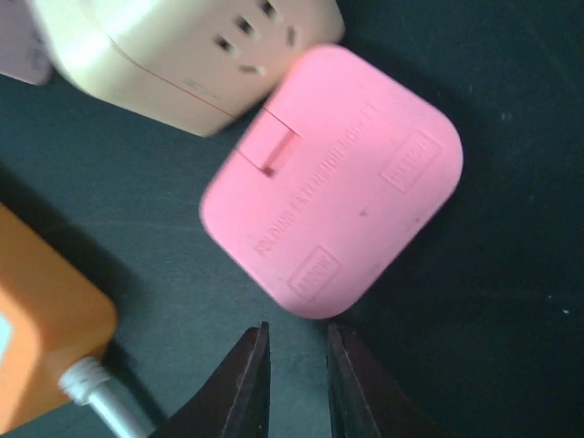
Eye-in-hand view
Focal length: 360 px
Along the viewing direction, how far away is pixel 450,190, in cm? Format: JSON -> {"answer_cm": 8.3}
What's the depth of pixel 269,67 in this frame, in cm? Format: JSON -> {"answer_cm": 9.8}
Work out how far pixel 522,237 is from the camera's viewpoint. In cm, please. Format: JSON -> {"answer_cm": 9.2}
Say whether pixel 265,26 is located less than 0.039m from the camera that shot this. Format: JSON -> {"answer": false}
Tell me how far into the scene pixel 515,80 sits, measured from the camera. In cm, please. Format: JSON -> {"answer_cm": 9.3}
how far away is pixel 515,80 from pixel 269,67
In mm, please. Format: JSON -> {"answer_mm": 65}
